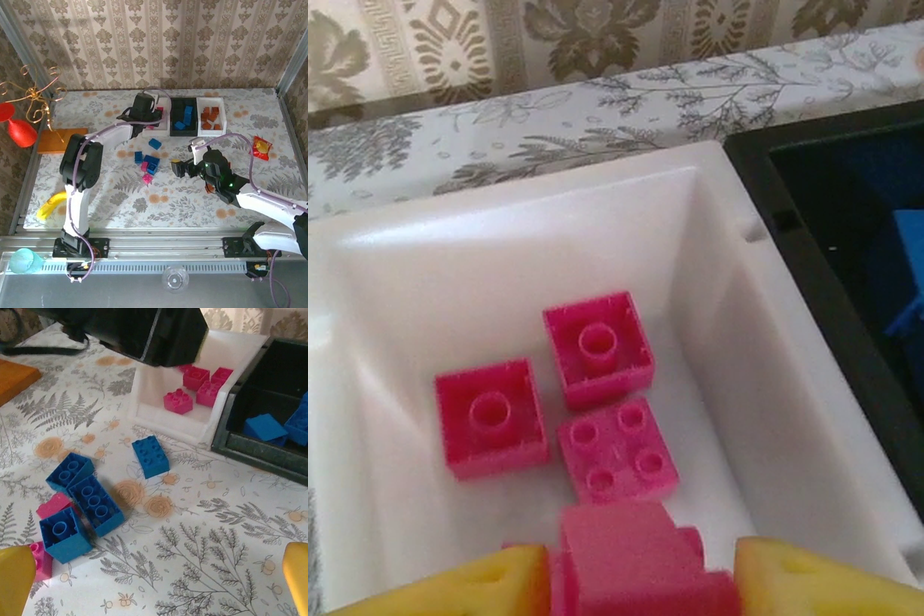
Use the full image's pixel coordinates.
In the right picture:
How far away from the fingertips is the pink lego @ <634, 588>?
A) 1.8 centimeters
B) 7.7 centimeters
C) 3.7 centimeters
A)

